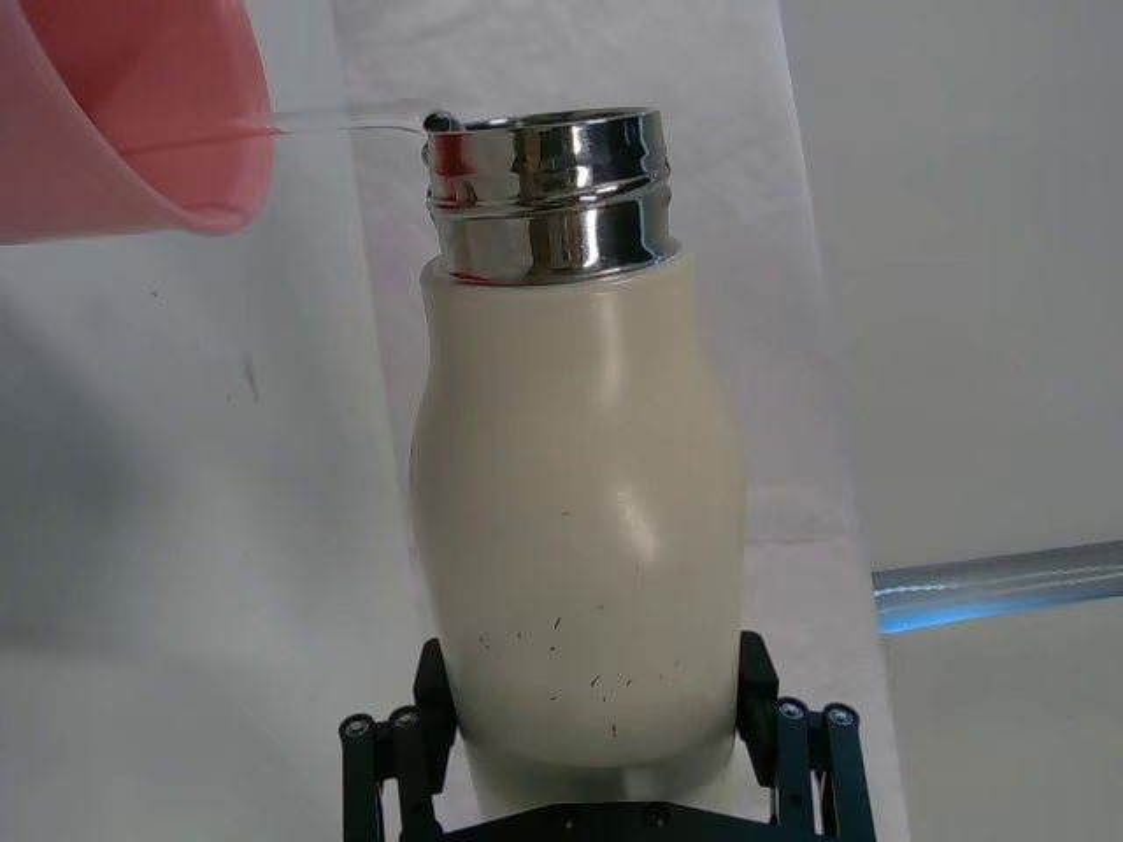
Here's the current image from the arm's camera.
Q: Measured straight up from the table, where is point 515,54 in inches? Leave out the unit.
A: 4.4
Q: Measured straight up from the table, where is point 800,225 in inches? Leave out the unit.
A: 11.5
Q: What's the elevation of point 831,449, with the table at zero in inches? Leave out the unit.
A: 11.3
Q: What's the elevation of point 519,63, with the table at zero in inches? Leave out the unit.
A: 4.4
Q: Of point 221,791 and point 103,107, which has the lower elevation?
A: point 221,791
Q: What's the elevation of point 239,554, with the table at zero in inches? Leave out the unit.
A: 0.0
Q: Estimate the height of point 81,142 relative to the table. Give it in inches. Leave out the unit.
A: 3.1
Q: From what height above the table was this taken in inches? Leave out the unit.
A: 5.6
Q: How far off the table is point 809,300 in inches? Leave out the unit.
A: 11.4
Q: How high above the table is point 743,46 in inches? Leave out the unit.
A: 10.7
